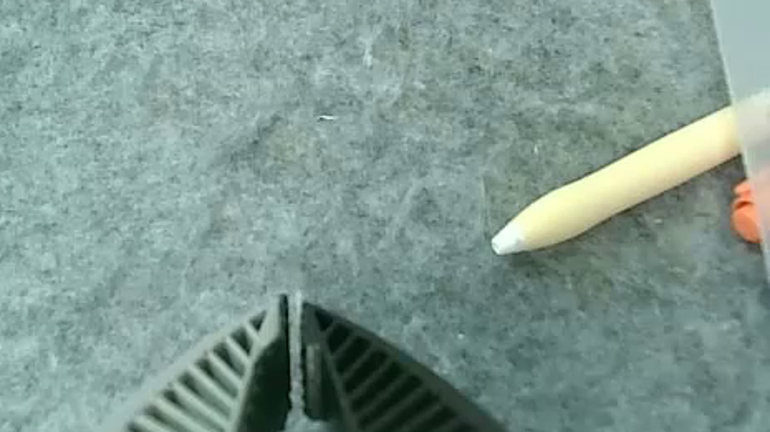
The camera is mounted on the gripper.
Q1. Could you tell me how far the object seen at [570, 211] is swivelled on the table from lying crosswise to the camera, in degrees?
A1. 29

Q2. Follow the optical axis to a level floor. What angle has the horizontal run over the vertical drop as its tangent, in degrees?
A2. 21

